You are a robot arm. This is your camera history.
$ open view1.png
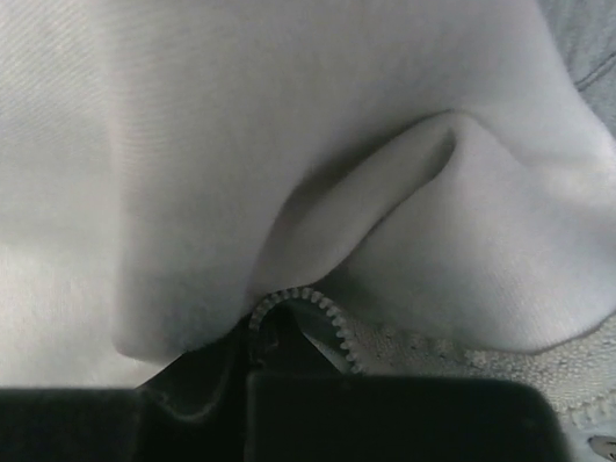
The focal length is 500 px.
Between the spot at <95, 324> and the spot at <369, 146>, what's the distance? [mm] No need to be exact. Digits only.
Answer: 79
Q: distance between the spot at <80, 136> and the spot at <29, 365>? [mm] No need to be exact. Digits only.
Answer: 63
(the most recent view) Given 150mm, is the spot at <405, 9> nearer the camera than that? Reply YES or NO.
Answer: YES
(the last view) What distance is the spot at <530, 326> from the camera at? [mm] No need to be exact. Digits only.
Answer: 127
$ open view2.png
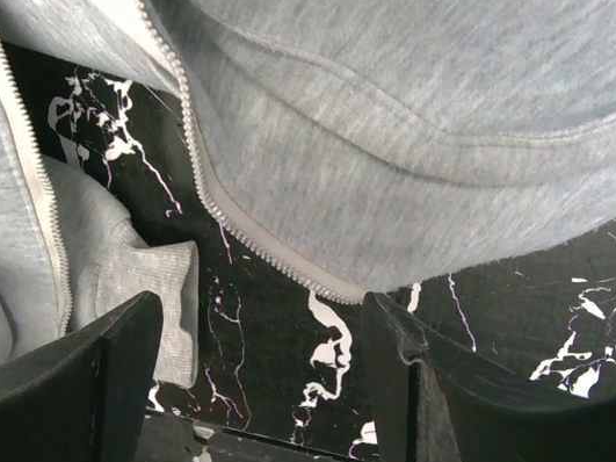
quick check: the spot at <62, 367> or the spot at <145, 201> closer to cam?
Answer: spot at <62, 367>
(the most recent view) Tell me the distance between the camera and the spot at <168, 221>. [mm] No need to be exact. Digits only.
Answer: 277
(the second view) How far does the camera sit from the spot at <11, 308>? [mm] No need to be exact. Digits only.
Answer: 274
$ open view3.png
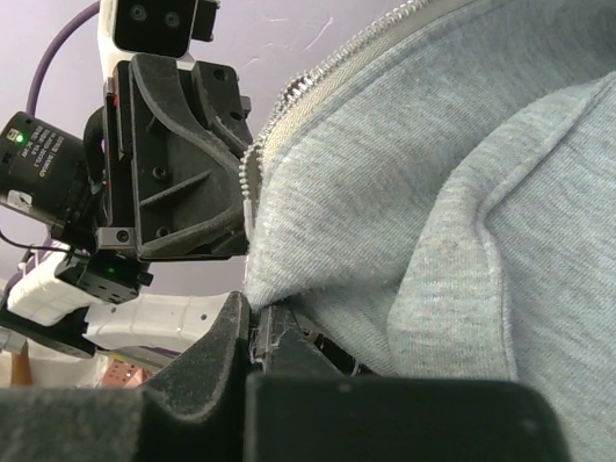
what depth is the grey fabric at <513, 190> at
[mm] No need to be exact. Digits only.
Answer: 141
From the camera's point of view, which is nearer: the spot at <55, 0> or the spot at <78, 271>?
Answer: spot at <78, 271>
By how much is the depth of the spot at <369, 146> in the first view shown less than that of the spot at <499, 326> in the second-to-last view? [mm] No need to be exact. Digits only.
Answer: 135
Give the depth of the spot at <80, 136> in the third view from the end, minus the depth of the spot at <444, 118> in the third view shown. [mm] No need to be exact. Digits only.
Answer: -44
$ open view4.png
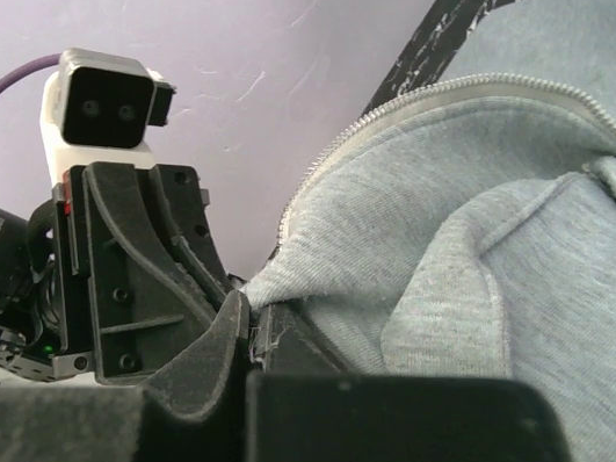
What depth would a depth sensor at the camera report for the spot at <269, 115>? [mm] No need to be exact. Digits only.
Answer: 749
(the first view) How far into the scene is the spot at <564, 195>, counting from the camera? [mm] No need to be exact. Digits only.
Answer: 126
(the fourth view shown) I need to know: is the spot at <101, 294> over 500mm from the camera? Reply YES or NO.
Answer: NO
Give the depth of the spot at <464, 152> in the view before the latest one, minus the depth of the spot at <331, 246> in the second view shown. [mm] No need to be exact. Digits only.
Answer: -36
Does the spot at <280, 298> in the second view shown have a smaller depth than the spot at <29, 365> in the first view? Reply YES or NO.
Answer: NO
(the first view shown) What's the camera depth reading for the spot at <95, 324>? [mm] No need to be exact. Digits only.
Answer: 122
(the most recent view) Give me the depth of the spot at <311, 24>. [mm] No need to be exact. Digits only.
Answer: 725
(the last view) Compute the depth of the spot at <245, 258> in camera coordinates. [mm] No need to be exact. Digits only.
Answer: 817
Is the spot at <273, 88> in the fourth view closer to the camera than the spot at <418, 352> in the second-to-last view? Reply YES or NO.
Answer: NO
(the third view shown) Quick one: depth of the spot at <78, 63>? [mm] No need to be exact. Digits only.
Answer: 663
